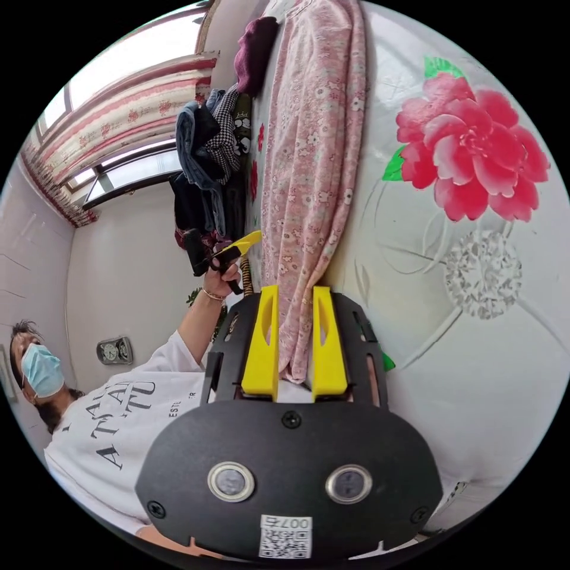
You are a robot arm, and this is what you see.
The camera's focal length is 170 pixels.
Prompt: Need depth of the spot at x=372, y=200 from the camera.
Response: The camera is 3.4 inches from the spot at x=372, y=200.

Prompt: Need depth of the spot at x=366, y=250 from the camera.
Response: The camera is 3.9 inches from the spot at x=366, y=250.

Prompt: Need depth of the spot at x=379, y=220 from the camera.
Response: The camera is 3.3 inches from the spot at x=379, y=220.

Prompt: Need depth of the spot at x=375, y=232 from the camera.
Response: The camera is 3.5 inches from the spot at x=375, y=232.

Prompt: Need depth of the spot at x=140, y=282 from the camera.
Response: The camera is 52.3 inches from the spot at x=140, y=282.

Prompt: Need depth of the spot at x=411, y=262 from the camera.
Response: The camera is 2.7 inches from the spot at x=411, y=262.

